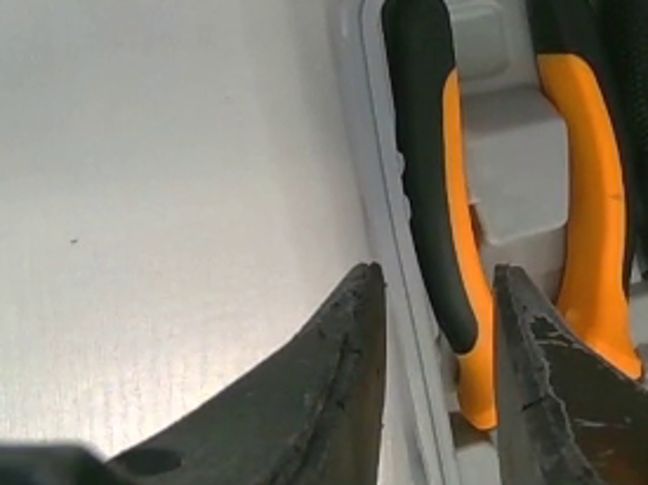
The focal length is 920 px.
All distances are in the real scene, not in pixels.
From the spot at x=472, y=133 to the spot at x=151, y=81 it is 7 cm.
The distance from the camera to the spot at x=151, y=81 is 20 cm.
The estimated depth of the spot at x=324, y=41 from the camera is 21 cm.
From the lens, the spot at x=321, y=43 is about 21 cm away.
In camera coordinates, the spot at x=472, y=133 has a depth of 21 cm.
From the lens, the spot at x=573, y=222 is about 22 cm away.
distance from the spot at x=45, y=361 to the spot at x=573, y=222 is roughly 13 cm
